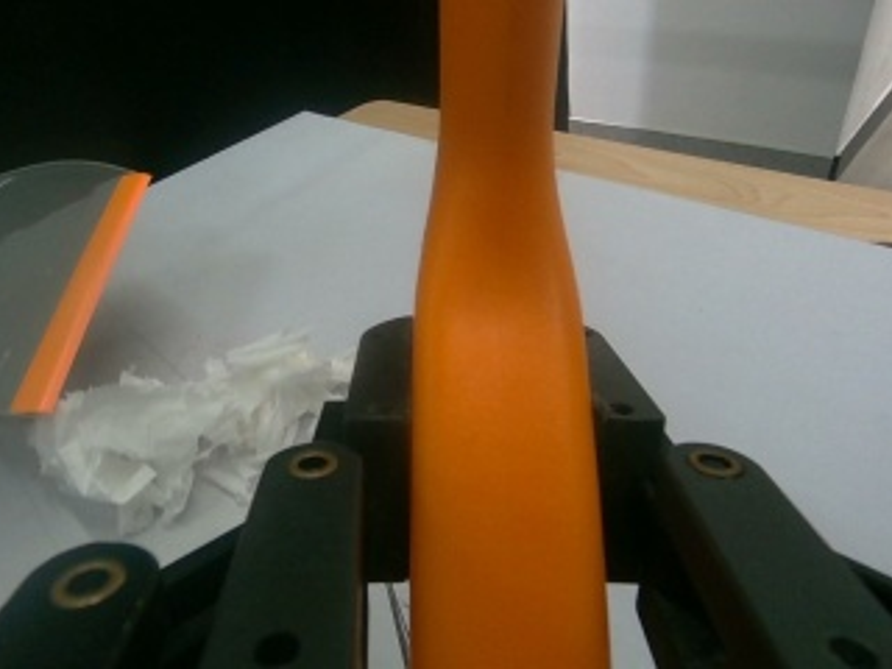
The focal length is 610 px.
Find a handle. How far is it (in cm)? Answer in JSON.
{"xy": [503, 419], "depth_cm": 7.4}
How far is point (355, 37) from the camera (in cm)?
78.0
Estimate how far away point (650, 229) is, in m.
0.379
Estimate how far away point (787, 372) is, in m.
0.276
